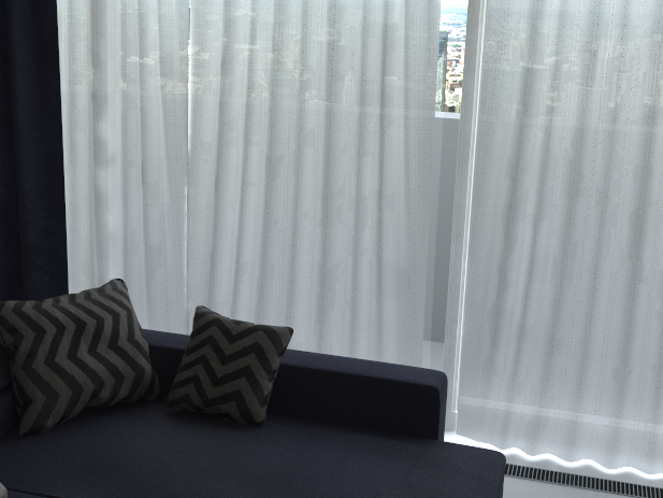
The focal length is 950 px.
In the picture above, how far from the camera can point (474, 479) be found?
323 centimetres

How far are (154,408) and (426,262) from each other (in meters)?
1.28

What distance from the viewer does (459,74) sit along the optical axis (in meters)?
3.95

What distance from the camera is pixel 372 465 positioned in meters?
3.25

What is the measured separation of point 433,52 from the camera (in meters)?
3.85

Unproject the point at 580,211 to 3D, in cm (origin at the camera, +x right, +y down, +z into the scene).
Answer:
(100, -15, 378)

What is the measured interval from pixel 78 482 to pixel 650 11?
2647 mm

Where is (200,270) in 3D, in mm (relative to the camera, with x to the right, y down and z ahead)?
(-605, 98, 4396)

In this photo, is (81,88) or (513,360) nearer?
(513,360)

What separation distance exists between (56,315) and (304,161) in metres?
1.25

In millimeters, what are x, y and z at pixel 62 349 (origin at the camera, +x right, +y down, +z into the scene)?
(-971, 360, 3459)

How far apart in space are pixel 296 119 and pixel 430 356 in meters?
1.21

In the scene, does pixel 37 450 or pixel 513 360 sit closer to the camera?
pixel 37 450

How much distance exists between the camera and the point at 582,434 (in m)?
4.00

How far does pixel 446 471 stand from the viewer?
326 centimetres

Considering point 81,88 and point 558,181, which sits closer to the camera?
point 558,181

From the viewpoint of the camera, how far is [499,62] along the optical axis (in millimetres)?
3735

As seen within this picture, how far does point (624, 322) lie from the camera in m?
3.81

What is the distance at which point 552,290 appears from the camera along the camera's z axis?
3.88 m

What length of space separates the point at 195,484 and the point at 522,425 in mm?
1618

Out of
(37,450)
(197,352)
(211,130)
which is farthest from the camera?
(211,130)

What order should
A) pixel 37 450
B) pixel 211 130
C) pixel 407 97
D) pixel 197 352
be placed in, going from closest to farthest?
pixel 37 450, pixel 197 352, pixel 407 97, pixel 211 130

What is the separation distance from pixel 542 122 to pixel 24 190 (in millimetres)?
2375
